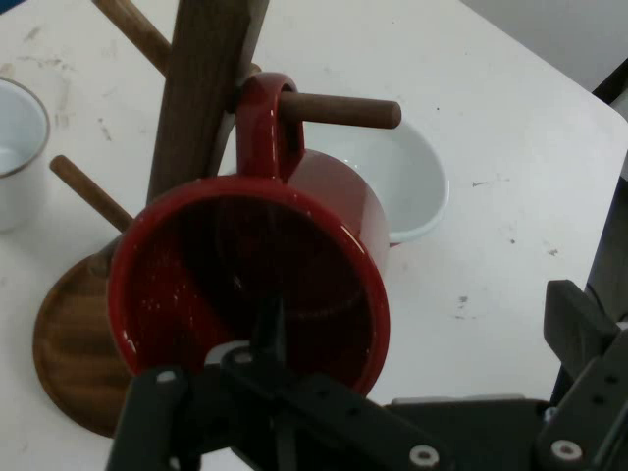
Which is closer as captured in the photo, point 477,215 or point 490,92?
point 477,215

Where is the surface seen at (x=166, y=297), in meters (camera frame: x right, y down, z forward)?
(-0.054, 0.023, 0.218)

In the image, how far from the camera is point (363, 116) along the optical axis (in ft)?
0.638

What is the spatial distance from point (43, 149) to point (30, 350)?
135mm

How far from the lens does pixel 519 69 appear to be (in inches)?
29.63

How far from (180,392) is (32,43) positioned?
0.490 m

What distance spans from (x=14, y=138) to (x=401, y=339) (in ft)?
1.129

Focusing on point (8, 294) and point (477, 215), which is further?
point (477, 215)

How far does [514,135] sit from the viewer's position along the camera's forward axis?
0.686m

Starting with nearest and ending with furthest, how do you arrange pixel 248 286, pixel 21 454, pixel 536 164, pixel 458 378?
pixel 248 286 < pixel 21 454 < pixel 458 378 < pixel 536 164

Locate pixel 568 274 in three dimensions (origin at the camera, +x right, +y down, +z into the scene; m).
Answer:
(0.259, 0.040, 0.609)

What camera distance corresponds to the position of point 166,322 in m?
0.216

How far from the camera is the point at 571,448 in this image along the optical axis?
97mm

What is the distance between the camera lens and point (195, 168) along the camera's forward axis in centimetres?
23.1

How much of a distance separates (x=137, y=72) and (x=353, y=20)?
0.269 metres

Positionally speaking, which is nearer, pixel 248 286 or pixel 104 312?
pixel 248 286

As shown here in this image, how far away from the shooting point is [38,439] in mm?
381

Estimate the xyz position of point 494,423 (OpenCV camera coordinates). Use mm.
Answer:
(33, 35, 111)

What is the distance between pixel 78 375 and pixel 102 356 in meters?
0.019

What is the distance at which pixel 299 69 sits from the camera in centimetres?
61.7

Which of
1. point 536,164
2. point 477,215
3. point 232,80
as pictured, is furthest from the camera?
point 536,164

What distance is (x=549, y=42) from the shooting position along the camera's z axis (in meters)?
1.133

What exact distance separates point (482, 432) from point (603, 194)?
2.157 ft
